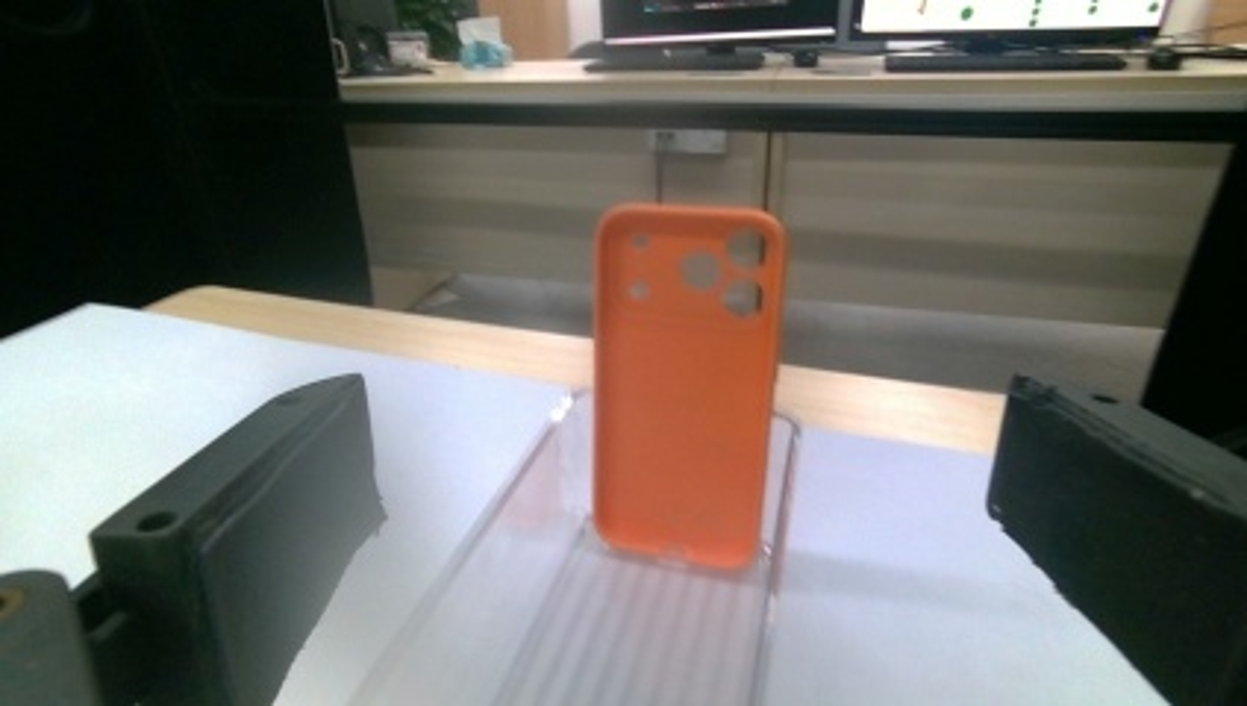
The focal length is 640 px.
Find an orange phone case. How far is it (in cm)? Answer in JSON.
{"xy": [689, 257], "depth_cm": 25.3}
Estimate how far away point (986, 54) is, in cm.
136.1
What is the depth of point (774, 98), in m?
1.067
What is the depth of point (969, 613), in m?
0.260
